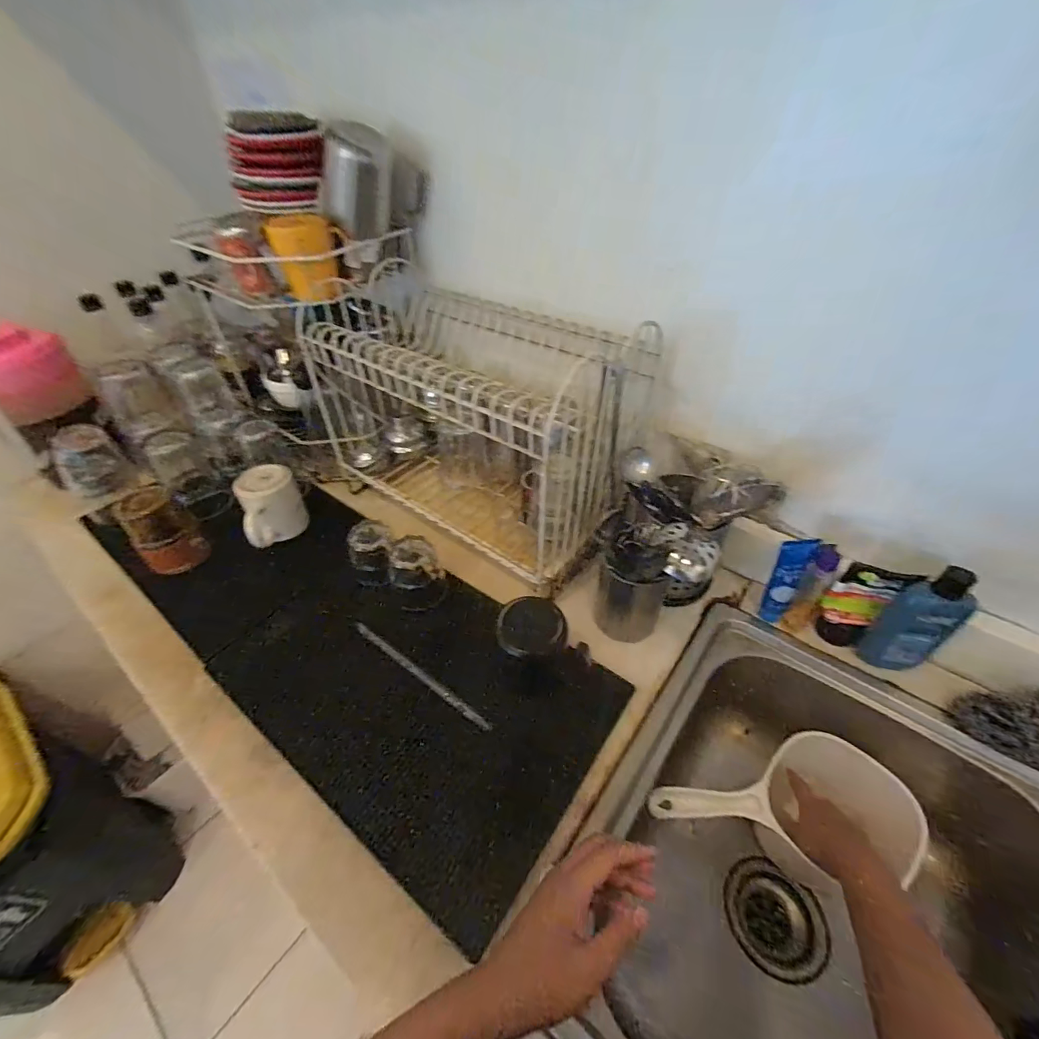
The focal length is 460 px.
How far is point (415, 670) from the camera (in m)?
0.539
